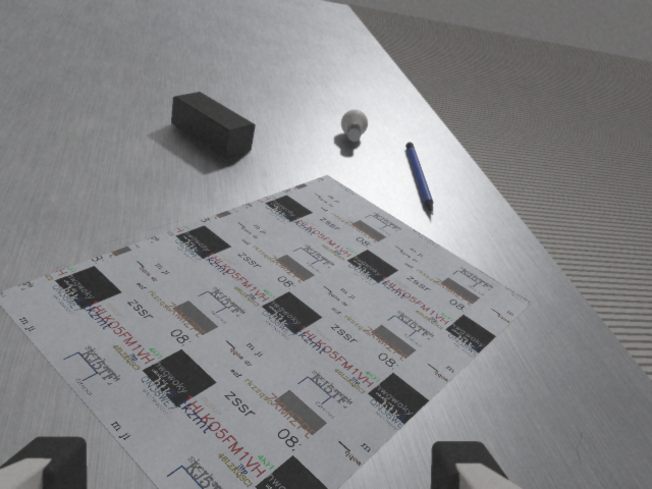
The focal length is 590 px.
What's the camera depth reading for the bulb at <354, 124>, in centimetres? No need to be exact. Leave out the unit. 59
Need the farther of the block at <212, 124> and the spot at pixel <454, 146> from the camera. spot at pixel <454, 146>
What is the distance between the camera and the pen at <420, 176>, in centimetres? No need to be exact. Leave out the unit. 56
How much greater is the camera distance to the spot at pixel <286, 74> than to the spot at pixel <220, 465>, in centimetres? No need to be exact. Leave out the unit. 45
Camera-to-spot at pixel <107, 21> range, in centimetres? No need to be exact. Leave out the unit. 74
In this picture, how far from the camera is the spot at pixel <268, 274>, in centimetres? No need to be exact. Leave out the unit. 40
